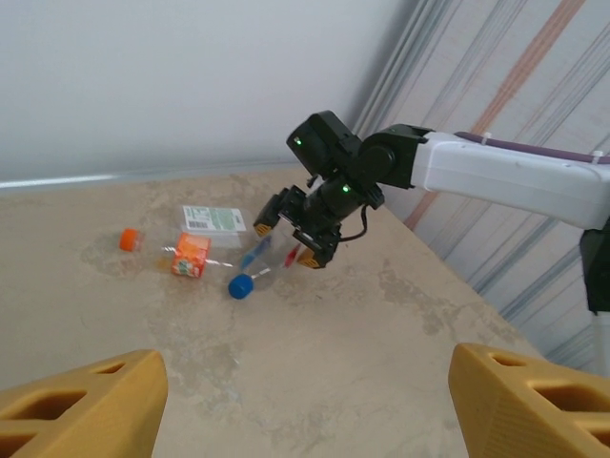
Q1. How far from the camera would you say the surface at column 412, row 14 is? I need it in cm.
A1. approx. 83.5 centimeters

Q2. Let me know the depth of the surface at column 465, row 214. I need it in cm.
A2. approx. 83.7 centimeters

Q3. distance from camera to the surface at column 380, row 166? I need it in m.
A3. approx. 0.419 meters

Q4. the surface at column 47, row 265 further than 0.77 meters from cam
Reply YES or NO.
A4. NO

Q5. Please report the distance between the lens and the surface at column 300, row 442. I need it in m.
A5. approx. 0.418 meters

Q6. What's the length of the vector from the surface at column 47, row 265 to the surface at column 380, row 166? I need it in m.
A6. approx. 0.427 meters

